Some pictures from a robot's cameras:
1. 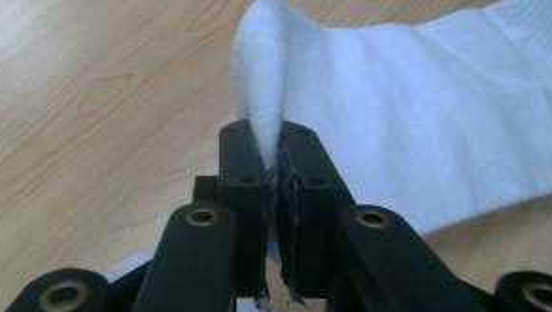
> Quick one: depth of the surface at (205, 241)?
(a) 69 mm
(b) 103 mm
a
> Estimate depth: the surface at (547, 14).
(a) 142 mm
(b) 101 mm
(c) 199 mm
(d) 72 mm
c
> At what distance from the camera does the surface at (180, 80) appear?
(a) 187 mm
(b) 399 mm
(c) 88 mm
a
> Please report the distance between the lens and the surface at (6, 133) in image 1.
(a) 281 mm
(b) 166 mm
b
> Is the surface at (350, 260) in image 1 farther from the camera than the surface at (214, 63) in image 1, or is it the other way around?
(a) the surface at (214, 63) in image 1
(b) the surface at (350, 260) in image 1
a
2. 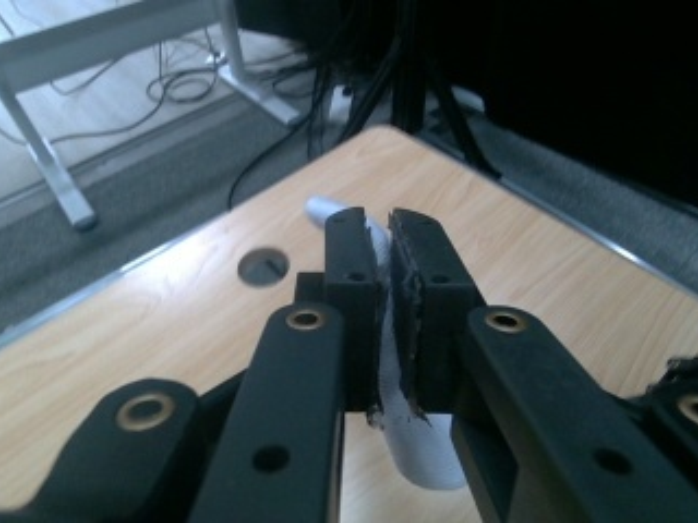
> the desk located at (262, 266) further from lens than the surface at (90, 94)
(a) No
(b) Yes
a
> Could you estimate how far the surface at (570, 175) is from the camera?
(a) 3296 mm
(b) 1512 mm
b
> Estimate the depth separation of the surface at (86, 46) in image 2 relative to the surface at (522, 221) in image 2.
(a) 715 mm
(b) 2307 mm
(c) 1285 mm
a
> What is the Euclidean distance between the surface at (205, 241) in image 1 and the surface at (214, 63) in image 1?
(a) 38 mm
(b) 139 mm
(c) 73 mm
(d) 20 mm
b
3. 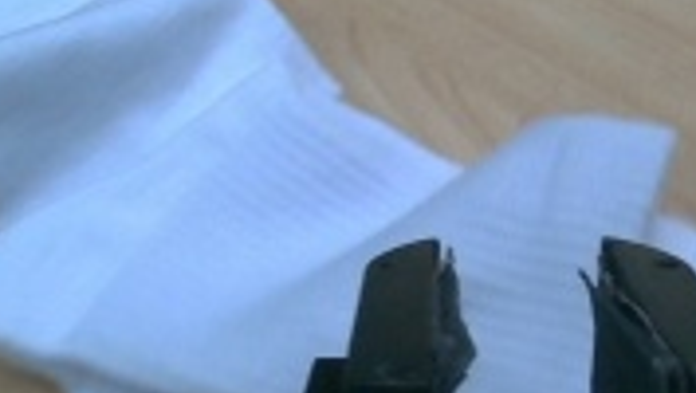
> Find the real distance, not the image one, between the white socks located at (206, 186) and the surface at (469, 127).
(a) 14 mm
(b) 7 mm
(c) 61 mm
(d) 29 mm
c
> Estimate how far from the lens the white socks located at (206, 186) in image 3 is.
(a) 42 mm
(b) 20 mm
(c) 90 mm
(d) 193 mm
d
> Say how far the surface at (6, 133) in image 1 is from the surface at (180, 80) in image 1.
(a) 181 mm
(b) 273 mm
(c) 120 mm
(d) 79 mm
d
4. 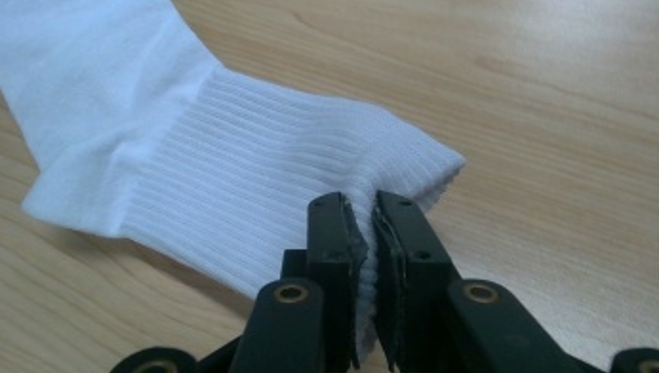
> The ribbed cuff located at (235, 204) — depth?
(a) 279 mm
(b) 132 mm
b
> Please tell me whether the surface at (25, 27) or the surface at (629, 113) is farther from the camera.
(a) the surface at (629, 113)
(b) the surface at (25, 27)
b
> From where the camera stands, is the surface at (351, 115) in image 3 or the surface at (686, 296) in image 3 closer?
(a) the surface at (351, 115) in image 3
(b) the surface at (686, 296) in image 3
b
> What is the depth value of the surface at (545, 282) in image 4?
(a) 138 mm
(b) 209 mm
a
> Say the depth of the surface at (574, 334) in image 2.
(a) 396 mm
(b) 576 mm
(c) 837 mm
a
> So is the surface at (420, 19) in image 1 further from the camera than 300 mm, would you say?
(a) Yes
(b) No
b
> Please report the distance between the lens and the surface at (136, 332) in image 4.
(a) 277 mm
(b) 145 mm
b
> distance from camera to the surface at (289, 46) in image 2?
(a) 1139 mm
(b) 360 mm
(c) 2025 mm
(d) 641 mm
c
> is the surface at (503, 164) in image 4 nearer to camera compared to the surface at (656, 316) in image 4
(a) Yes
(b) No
b
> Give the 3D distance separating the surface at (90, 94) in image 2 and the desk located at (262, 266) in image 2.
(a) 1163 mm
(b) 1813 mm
b
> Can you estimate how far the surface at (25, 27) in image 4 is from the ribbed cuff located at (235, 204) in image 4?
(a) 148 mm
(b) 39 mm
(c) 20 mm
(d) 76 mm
a
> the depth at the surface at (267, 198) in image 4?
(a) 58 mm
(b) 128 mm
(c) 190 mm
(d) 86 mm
b
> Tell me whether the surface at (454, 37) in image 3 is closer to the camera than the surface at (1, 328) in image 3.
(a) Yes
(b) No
b
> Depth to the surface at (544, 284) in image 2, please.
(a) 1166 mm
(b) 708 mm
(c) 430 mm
c
